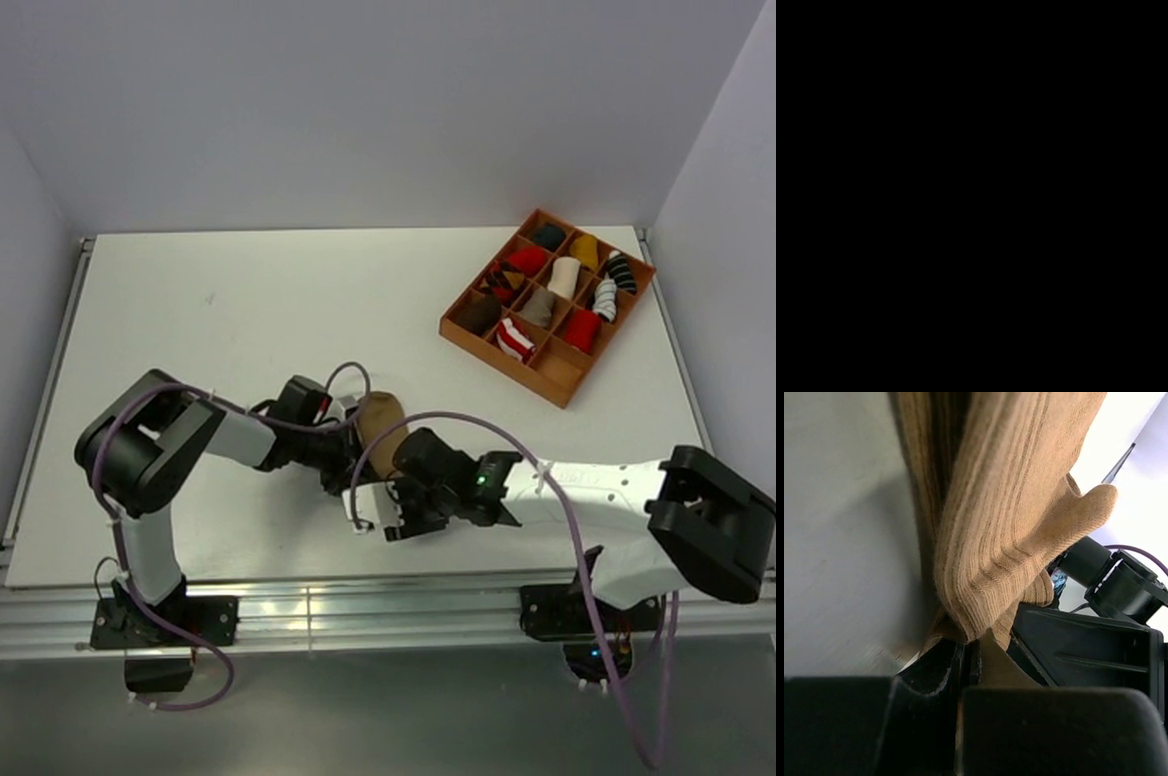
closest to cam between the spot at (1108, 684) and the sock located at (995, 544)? The sock located at (995, 544)
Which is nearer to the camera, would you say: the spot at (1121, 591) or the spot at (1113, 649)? The spot at (1113, 649)
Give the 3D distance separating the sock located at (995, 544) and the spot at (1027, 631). 7.2 centimeters
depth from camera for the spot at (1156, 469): 57.5 centimeters
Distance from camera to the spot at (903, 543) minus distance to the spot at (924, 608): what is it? -3.9 centimeters
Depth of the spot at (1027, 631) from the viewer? 16.7 centimeters
